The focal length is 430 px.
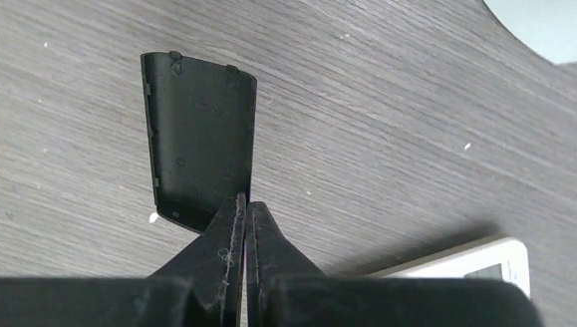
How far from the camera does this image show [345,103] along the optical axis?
222 mm

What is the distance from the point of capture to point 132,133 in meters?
0.203

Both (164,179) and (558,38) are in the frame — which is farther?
(558,38)

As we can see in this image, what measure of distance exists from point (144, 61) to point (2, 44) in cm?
9.8

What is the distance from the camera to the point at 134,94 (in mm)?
199

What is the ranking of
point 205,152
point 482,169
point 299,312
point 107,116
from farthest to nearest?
1. point 482,169
2. point 107,116
3. point 205,152
4. point 299,312

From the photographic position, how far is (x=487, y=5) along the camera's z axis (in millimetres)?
222

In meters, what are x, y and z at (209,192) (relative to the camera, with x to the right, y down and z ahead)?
(-0.027, 0.010, 0.148)

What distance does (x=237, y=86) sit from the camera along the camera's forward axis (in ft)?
0.408

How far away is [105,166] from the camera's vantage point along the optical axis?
0.672 ft

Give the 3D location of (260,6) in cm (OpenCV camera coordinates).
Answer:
(-1.3, -7.4, 20.1)

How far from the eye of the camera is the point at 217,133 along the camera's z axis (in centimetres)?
13.5

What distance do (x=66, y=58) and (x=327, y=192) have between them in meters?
0.145

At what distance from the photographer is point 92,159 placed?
0.203 m

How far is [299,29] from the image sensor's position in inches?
8.17

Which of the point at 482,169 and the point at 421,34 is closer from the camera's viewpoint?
the point at 421,34

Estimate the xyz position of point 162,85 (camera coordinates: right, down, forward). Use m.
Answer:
(-0.040, -0.025, 0.135)

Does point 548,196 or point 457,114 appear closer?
point 457,114

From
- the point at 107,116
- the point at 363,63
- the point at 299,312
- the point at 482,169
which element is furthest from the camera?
the point at 482,169

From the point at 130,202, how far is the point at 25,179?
5.1 cm

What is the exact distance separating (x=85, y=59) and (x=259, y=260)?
14.9cm

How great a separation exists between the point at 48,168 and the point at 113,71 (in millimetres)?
58

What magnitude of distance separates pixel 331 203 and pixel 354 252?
0.034m
